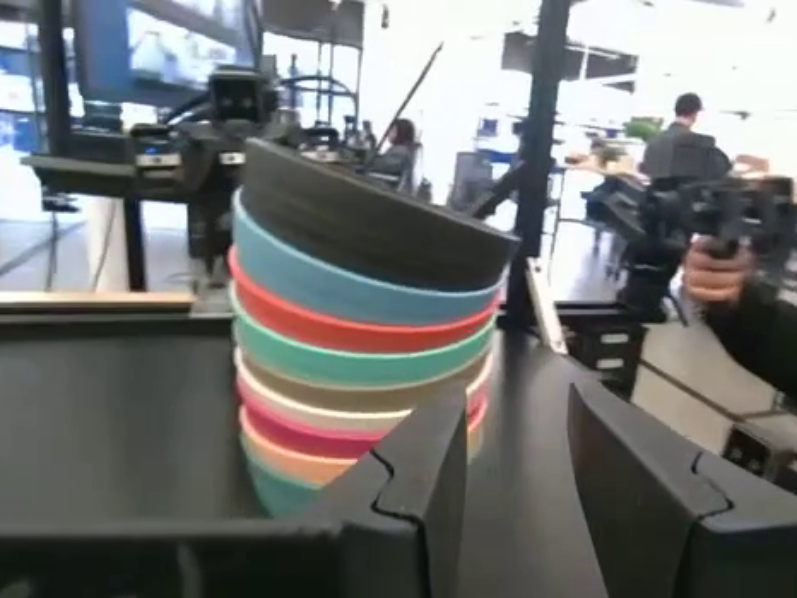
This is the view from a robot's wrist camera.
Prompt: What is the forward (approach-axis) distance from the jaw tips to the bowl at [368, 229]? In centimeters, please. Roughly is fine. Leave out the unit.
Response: 15

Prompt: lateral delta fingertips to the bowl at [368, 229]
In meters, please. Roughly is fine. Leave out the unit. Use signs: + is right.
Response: -0.06

